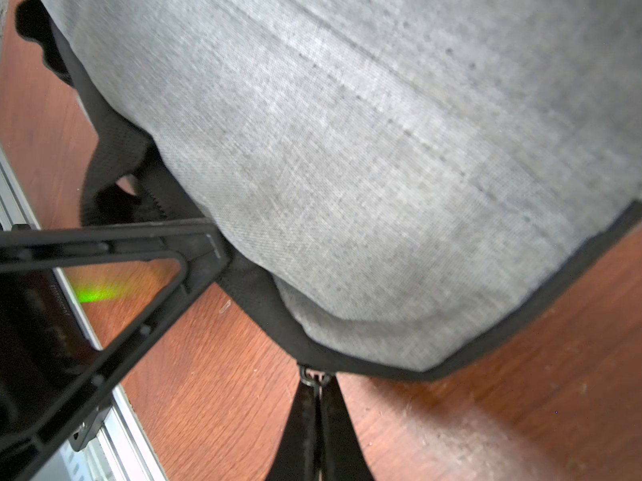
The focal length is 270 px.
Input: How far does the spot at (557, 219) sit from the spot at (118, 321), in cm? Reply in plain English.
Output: The estimated distance from the spot at (557, 219) to the spot at (118, 321) is 25.5 cm.
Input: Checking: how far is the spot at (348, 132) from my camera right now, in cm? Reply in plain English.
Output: From the lens, the spot at (348, 132) is about 7.5 cm away.
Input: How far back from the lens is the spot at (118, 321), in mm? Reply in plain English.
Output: The z-distance from the camera to the spot at (118, 321) is 202 mm.
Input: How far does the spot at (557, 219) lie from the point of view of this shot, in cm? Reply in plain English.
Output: Seen from the camera, the spot at (557, 219) lies at a depth of 6.2 cm.
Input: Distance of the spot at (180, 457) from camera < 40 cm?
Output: yes
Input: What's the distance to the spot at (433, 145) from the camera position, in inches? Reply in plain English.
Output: From where the picture was taken, the spot at (433, 145) is about 2.6 in away.
